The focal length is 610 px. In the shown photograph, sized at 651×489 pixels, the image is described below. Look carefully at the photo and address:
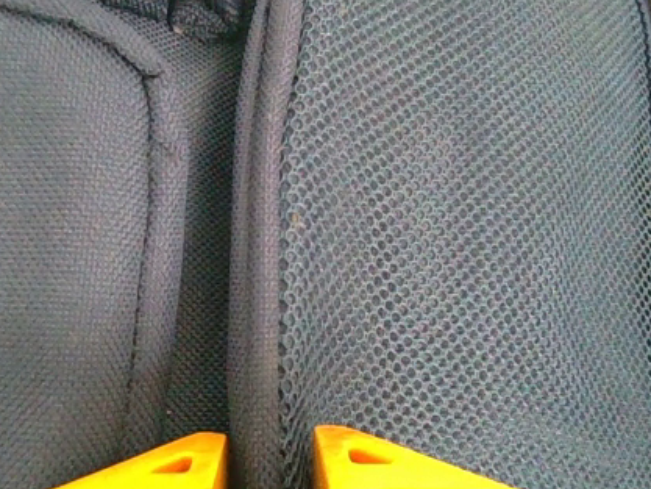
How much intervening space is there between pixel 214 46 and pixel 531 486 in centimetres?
10.1

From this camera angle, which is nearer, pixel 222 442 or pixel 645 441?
pixel 222 442

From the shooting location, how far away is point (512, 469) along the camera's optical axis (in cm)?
11.3

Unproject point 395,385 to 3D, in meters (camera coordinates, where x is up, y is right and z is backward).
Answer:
(-0.023, 0.011, -0.103)

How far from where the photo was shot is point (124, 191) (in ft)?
0.341

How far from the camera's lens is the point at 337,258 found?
10.2 cm

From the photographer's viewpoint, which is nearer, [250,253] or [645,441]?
[250,253]

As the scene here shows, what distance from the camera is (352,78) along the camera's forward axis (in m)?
0.110

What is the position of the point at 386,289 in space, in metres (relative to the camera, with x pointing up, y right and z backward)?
(-0.008, 0.010, -0.107)

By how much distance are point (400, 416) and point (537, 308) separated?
4.1 centimetres

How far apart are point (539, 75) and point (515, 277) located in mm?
47

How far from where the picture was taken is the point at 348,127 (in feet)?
0.358

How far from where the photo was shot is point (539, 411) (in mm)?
121

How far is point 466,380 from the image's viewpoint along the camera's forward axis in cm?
11.1

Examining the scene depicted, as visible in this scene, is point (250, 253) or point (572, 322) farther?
point (572, 322)

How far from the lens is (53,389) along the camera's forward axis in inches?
3.68

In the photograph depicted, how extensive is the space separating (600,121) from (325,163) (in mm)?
79

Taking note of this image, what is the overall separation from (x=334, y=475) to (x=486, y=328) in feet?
0.169

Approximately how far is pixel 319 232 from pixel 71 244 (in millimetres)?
41

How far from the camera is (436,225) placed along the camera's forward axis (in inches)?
4.55

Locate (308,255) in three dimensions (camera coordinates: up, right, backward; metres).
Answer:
(-0.002, -0.003, -0.097)
